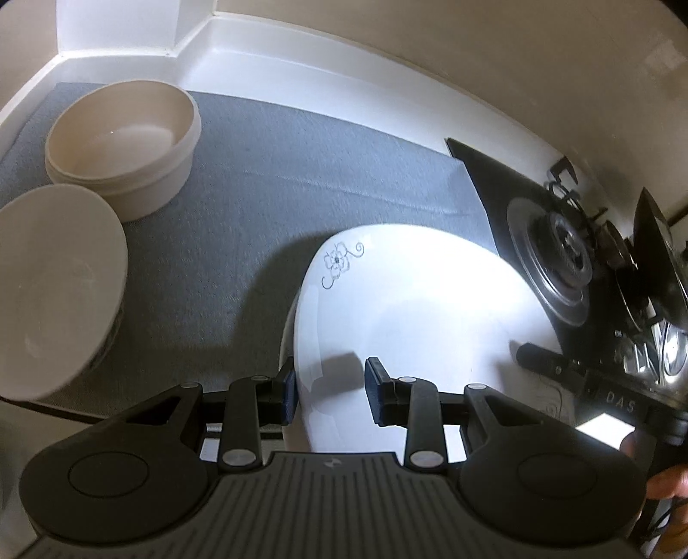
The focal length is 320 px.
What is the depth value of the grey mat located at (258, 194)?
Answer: 24 cm.
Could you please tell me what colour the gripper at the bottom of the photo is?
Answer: The gripper is black.
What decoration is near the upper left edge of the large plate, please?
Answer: A dark flower with curling lines
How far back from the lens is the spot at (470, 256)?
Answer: 23 cm.
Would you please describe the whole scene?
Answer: A gripper is positioned around the edge of a large, pale plate, with a blue-grey mat lying on the surface behind it. Bowls sit on the left, while a dark stove-like surface and some metal cookware can be seen on the right. Part of a person's hand is also visible at the lower right edge.
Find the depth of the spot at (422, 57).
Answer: 37 cm.
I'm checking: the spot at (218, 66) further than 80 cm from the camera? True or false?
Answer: False.
